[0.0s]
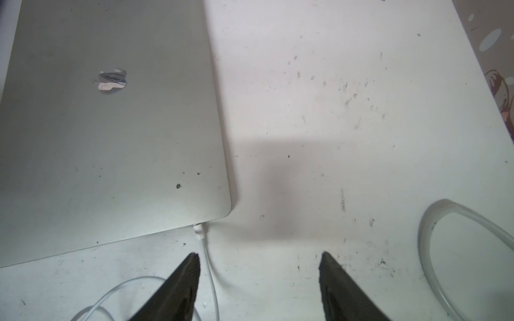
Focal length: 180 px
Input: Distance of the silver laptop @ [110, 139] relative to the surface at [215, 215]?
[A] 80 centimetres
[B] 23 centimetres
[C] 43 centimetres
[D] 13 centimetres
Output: D
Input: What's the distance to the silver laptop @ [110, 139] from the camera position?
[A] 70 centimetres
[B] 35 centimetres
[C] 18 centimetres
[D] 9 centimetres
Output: C
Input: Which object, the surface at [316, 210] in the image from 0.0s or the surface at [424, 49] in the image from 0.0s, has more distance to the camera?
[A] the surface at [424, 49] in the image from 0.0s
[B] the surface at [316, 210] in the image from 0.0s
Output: A
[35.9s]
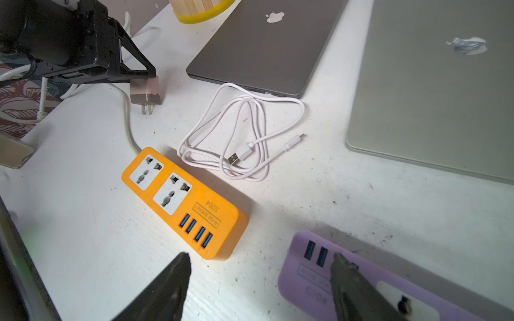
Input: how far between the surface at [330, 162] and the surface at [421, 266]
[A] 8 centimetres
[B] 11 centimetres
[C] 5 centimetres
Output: B
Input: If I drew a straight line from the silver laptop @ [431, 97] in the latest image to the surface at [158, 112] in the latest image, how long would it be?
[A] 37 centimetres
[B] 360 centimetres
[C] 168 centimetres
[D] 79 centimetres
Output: A
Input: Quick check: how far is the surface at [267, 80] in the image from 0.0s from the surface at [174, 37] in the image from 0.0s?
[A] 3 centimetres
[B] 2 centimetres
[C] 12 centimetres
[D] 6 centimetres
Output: C
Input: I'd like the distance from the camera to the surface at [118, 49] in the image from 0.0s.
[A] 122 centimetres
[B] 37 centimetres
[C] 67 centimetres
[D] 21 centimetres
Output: D
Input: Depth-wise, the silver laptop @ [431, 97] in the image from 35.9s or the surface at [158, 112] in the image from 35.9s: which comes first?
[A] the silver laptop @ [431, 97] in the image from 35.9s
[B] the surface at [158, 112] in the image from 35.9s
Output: A
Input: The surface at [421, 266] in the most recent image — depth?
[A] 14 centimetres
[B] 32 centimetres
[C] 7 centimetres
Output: A
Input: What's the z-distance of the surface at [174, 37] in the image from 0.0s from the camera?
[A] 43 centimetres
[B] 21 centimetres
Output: B
